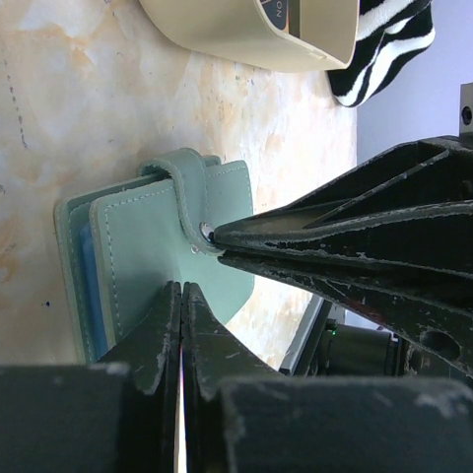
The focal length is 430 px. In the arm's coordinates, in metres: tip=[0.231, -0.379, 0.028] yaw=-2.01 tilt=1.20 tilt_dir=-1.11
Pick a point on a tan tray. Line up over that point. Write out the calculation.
Tan tray: at (225, 29)
Where the gripper would land: (181, 291)
Gap right in the picture ≈ 0.002 m
Gap up in the picture ≈ 0.087 m
Picture right, in the arm's axes = (cos(yaw), sin(yaw)) = (cos(-2.01), sin(-2.01)) = (-0.425, -0.905)
Picture up, in the arm's axes = (-sin(yaw), cos(yaw)) = (0.905, -0.425)
Move = gap right · picture right + gap up · picture up = 0.002 · (-0.425, -0.905) + 0.087 · (0.905, -0.425) = (0.078, -0.039) m
Goal = tip + move = (0.231, -0.379) + (0.078, -0.039) = (0.309, -0.418) m
Length of the move = √(0.078² + (-0.039)²) = 0.087 m
Lined up before the move (within 0.02 m)? 0.087 ≥ 0.02, so no
